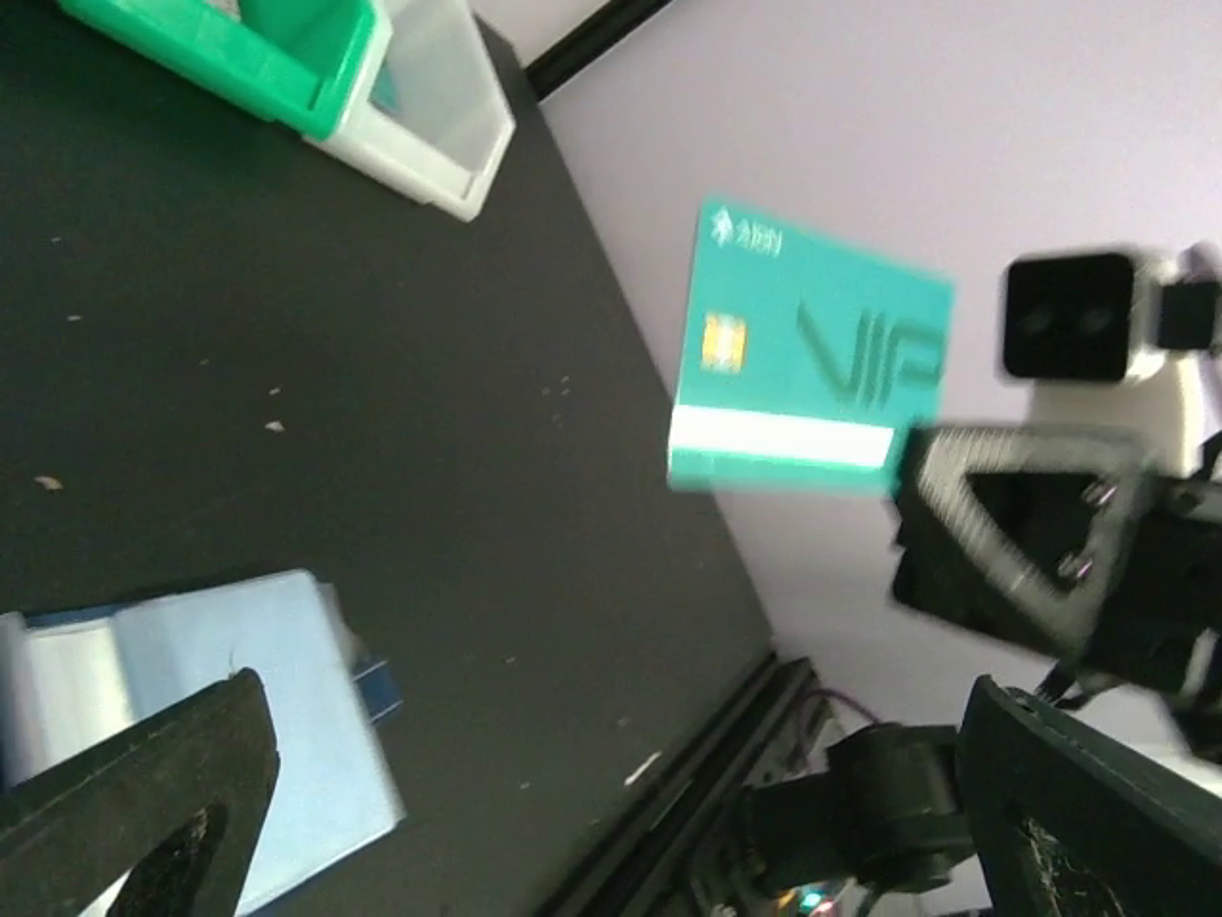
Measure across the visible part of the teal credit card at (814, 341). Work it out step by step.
Actual span ≈ 5.3 cm
Opposite edges: (795, 485), (829, 239)
Apparent span = √((829 − 795)² + (485 − 239)²) = 248 px
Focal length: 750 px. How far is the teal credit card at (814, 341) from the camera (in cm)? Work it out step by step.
Depth = focal length × actual span ÷ apparent span = 750 × 5.3 ÷ 248 = 16.0 cm
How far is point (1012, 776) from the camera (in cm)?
8.2
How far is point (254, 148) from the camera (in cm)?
37.6
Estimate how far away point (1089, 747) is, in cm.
7.3
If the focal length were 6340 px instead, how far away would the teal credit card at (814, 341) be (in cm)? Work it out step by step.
Depth = focal length × actual span ÷ apparent span = 6340 × 5.3 ÷ 248 = 135.5 cm
